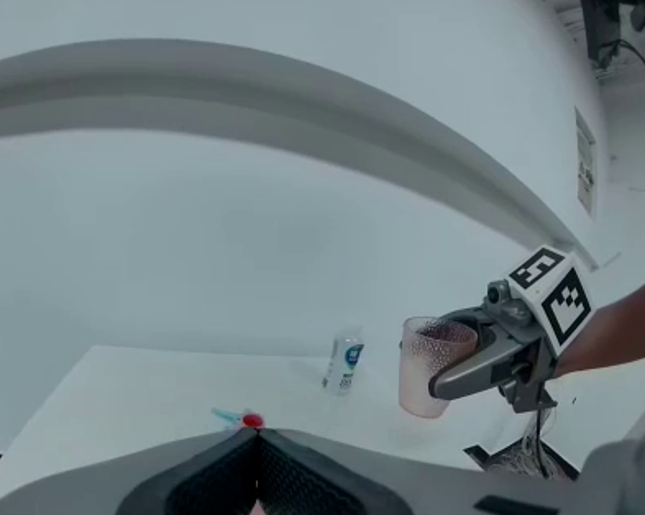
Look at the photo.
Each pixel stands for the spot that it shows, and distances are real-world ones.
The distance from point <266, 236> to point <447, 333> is 502 millimeters.
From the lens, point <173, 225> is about 558 millimeters away.
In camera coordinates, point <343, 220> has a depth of 745 millimeters.
